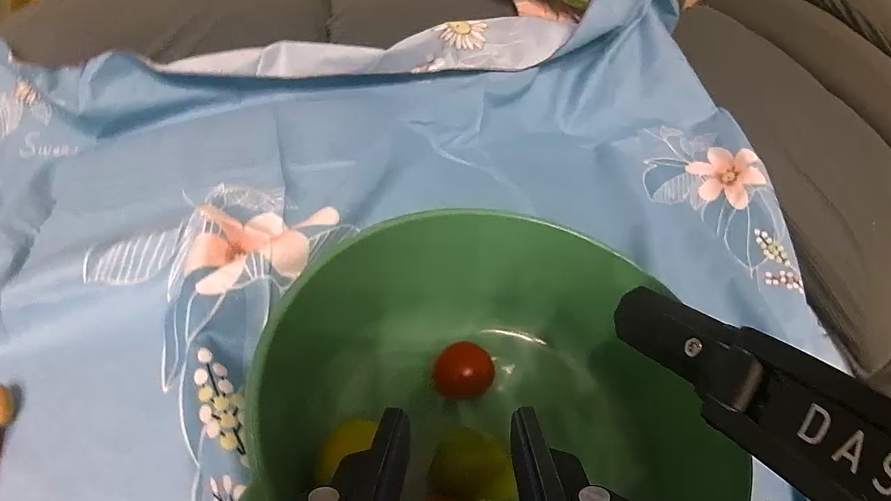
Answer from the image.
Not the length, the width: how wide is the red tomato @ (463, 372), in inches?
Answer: Around 1.2 in across.
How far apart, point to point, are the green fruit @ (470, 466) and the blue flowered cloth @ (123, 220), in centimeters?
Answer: Looks like 30.9 cm.
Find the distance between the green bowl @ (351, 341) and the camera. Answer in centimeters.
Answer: 19.5 cm.
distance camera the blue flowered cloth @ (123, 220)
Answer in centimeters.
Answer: About 23.5 cm from the camera.
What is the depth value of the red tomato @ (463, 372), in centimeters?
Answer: 20.6 cm.
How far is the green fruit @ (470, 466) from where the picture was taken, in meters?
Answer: That's 0.165 m.
